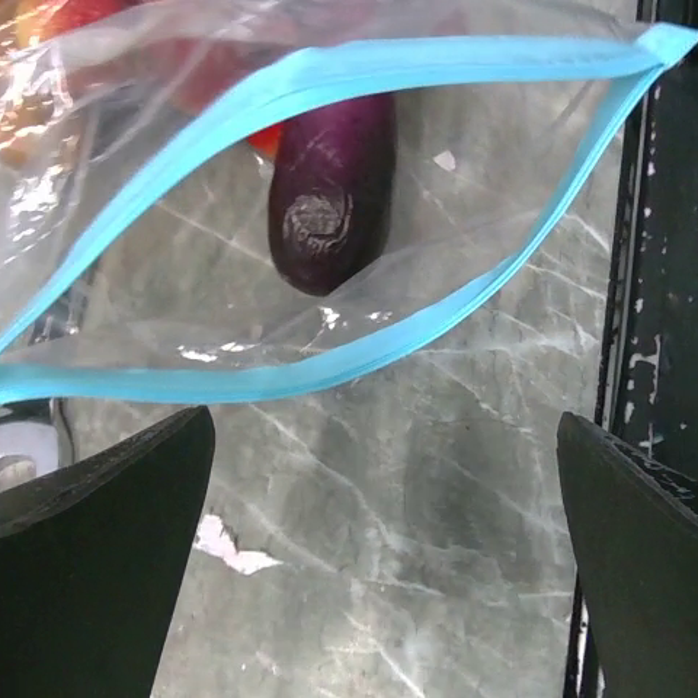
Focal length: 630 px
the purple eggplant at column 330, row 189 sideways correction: Left by 2.2 cm.
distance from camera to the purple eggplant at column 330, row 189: 21.4 cm.
